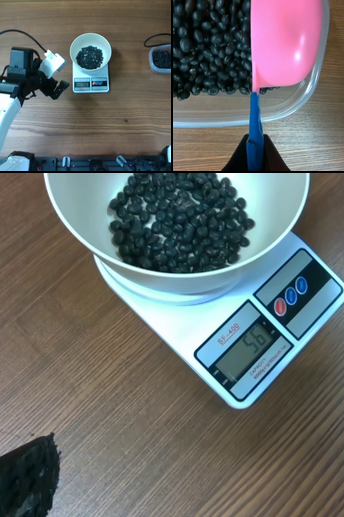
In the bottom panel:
[request] How much more depth does the scale located at column 271, row 331 have than the bowl located at column 191, row 280 in centimeters? Digits only.
[reply] 7.1
[request] How far does the camera sit from the surface at column 242, row 353 in centimeters? Digits only.
[reply] 24.9
[request] Find the depth of the surface at column 215, row 326. Answer in centimeters. Digits only.
[reply] 25.2
[request] Using depth, how far is the surface at column 215, row 326 from the bowl located at column 191, row 280 in centimeters? Digits only.
[reply] 7.7
[request] Work out how far the surface at column 35, row 432 is from the camera's viewpoint. Answer in centimeters. Digits only.
[reply] 26.2
[request] Does the surface at column 88, row 208 fall at a range of less than 30 cm from the camera?
[reply] yes
